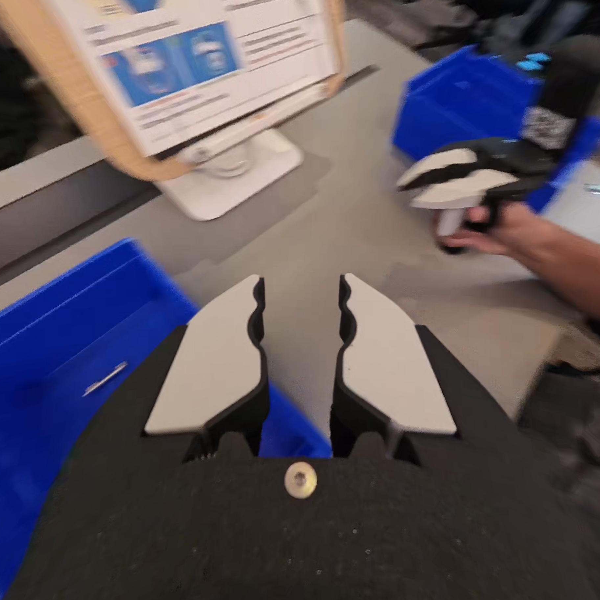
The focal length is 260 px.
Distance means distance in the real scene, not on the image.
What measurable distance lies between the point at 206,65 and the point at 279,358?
0.326 meters

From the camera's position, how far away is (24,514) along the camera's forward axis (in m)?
0.213

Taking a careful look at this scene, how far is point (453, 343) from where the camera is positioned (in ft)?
1.203

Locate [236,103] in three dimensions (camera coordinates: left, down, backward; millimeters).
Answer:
(70, -219, -293)

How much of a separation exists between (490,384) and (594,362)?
133.4 cm

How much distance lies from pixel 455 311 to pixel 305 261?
0.233 m

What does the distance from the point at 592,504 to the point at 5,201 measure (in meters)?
0.796

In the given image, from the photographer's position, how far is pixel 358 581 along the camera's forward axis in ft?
0.127

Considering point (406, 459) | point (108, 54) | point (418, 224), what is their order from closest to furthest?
point (406, 459), point (108, 54), point (418, 224)

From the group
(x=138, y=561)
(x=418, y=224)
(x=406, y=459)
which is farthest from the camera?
(x=418, y=224)

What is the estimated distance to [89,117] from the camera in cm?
22.8

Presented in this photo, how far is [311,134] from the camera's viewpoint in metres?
0.499

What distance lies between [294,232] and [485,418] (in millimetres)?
379

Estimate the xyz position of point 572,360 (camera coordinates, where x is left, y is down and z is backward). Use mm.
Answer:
(-1208, 265, -1149)

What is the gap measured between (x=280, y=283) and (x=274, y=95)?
23.2cm

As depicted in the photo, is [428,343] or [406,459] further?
[428,343]

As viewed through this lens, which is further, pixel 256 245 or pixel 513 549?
pixel 256 245

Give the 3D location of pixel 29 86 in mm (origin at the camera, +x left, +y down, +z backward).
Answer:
(1366, -1081, -1344)

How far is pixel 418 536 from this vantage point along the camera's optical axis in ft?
0.140

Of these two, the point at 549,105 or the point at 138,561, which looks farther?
the point at 549,105

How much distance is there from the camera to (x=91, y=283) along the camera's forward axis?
0.902 ft

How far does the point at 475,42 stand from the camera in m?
1.764

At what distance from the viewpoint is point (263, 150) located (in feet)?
1.527
